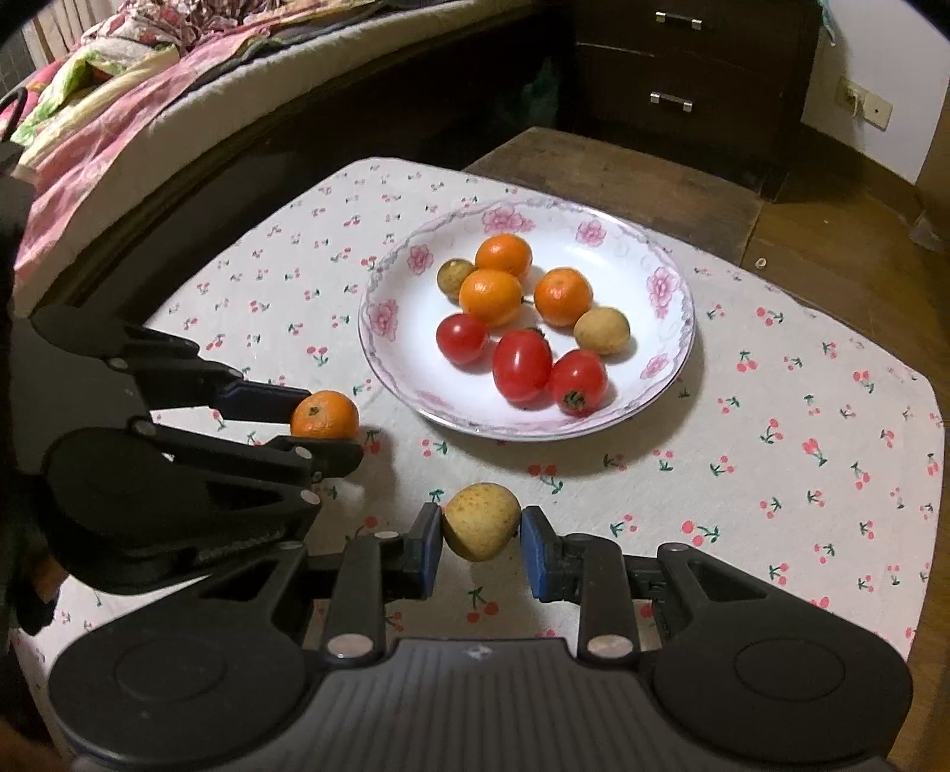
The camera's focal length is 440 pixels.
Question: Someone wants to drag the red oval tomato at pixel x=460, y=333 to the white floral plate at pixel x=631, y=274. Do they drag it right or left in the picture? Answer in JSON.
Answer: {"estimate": "right"}

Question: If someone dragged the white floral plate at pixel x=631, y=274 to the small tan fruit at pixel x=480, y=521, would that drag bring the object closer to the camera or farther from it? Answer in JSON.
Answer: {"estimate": "closer"}

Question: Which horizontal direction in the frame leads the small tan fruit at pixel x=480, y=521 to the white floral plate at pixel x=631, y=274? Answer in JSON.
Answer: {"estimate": "right"}

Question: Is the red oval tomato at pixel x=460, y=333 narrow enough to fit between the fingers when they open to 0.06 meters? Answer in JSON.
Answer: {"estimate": true}

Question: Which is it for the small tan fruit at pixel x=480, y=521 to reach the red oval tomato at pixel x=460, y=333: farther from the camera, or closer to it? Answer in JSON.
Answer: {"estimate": "farther"}

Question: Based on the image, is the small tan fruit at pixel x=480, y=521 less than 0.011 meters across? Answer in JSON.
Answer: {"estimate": false}

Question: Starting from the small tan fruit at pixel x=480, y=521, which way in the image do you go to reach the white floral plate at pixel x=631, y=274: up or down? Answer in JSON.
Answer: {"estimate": "up"}

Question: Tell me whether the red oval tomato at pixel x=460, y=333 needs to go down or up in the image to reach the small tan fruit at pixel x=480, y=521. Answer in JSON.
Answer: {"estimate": "down"}

